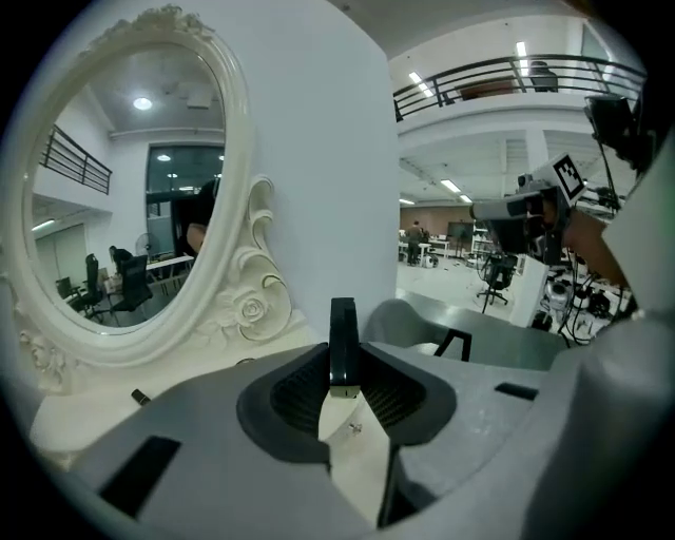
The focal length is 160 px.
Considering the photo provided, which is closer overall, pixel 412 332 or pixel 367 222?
pixel 367 222

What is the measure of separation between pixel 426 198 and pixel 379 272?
16.377ft

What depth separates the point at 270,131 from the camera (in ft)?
0.864

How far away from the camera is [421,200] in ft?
15.194

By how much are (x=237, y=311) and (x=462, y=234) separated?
5762mm

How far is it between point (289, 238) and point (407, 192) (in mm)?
4962

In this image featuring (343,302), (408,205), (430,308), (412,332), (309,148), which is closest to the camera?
(343,302)

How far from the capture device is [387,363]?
0.075 m

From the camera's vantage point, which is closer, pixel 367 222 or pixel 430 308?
pixel 367 222

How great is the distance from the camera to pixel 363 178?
1.497ft

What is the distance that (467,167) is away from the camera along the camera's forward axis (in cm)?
265.3

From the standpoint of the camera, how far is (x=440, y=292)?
9.867 ft

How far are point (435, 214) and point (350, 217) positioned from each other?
5337 millimetres

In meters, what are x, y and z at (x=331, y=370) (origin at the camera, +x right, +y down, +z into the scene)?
(-0.006, 0.068, 0.092)

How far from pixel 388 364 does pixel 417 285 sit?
3.846m

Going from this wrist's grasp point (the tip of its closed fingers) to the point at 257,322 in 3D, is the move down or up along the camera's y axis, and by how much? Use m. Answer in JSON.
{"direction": "down", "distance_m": 0.051}

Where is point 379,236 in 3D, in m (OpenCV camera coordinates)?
(0.137, -0.107, 0.550)

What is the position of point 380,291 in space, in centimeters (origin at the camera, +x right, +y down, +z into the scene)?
(15.6, 9.8, 61.0)

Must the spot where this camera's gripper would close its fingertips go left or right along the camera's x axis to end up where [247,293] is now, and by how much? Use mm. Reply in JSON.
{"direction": "left", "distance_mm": 175}

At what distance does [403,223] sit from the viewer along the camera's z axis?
5174 millimetres

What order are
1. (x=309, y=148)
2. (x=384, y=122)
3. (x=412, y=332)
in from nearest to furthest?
1. (x=309, y=148)
2. (x=384, y=122)
3. (x=412, y=332)

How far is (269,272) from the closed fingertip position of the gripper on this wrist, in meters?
0.232

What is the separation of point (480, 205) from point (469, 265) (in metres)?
5.469

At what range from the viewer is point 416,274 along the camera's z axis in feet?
13.654

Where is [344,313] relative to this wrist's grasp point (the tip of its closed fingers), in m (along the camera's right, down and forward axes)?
(-0.005, -0.019, 0.004)

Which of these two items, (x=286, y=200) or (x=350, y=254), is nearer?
(x=286, y=200)

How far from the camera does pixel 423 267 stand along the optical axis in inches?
188.33
